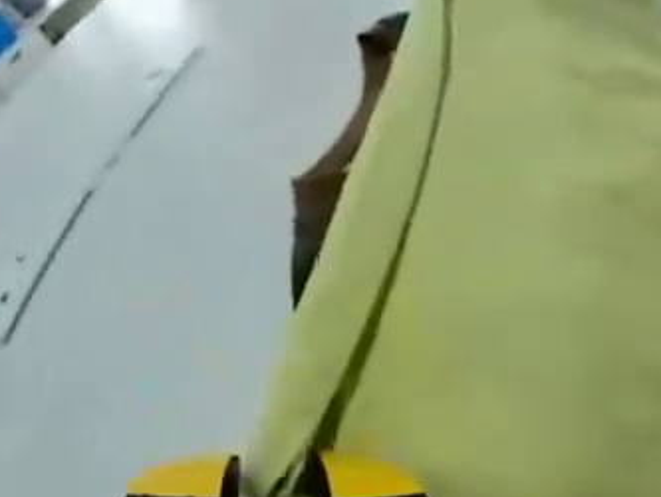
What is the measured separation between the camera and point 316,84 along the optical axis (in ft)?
0.80

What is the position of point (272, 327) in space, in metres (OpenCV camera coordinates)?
(-0.022, 0.030, 0.159)

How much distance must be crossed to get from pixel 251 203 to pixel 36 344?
15.3 centimetres

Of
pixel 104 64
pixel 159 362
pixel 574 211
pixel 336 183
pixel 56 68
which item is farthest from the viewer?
pixel 56 68

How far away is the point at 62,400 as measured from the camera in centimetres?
17.0

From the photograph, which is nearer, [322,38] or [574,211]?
[574,211]

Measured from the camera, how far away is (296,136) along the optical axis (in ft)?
0.72

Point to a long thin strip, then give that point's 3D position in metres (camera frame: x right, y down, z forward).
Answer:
[32,287], at (-0.197, 0.023, 0.230)

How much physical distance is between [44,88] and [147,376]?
0.58 m

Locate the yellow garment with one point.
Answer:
[572, 267]

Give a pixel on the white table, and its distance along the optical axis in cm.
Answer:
(76,346), 18.8 cm

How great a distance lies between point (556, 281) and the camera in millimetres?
131

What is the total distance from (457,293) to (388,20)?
19.5cm

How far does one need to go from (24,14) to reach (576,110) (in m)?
4.00

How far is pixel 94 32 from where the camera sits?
0.58 metres

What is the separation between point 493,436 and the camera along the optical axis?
113mm

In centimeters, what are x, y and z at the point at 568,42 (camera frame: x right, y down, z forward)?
(14.1, -11.9, 19.5)

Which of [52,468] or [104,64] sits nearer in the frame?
[52,468]

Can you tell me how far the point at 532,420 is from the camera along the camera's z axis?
11.1 centimetres

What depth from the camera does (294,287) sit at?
0.542 ft
